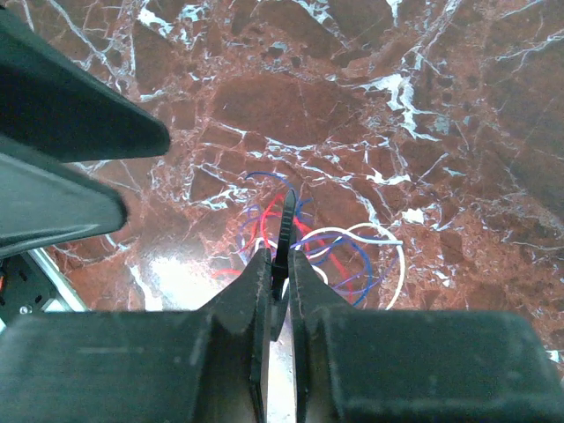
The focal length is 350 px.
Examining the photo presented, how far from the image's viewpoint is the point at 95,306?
0.390 m

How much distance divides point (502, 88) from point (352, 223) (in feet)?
0.638

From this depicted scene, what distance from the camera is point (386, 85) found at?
352 mm

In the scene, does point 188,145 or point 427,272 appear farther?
point 188,145

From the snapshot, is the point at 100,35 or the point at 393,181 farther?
the point at 100,35

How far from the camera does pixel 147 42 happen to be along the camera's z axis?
0.408 meters

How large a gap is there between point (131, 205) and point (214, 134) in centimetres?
12.5

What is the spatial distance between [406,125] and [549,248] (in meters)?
0.172

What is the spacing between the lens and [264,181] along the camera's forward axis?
0.366 meters

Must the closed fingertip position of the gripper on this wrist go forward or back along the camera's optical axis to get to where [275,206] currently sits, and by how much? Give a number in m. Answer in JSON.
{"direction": "forward", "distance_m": 0.212}

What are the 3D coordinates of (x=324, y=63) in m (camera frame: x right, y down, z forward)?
(0.043, -0.160, 0.365)

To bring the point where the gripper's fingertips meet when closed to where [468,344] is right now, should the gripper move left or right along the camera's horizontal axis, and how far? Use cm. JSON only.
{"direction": "right", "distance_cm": 2.3}

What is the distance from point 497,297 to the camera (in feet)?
1.037

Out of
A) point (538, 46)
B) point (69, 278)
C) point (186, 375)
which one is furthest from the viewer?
point (69, 278)

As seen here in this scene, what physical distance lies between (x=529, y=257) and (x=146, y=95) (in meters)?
0.433

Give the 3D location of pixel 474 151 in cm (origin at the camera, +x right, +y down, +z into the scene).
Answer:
(18.3, -6.1, 33.1)

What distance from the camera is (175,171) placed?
386mm

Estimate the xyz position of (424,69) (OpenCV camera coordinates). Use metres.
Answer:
(0.141, -0.146, 0.346)

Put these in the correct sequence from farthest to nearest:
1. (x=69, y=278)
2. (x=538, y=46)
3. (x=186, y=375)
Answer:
1. (x=69, y=278)
2. (x=538, y=46)
3. (x=186, y=375)

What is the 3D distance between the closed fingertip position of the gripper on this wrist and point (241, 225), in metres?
0.222

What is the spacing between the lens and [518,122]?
0.326 meters

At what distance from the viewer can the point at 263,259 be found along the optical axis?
0.126 m

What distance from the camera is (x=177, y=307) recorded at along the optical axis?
0.372 meters

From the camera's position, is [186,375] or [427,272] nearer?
[186,375]

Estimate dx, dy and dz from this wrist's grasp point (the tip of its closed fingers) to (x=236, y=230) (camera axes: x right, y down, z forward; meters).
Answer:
(-0.045, -0.001, 0.218)

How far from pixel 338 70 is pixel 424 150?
12.2 cm

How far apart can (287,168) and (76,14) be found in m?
0.341
